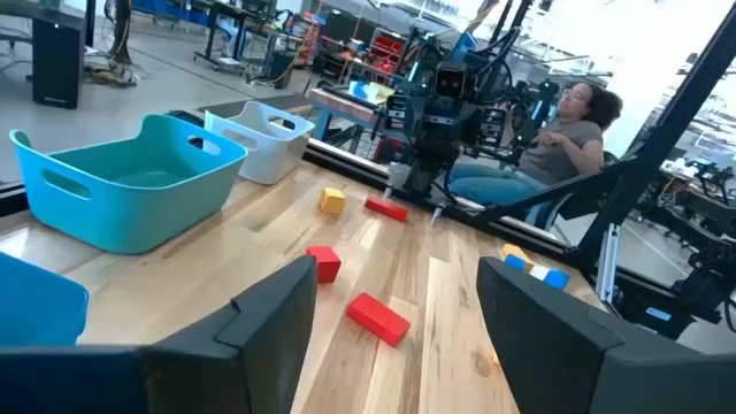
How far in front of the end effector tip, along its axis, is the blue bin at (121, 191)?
It's 18.7 centimetres.
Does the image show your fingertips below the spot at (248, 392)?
No.
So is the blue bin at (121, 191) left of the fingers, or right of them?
Left for the blue bin at (121, 191).
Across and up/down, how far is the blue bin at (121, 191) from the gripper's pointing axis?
It's 21.1 centimetres to the left and 3.2 centimetres down in the gripper's frame.
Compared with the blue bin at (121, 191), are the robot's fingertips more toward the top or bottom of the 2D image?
The robot's fingertips are nearer the bottom of the 2D image than the blue bin at (121, 191).
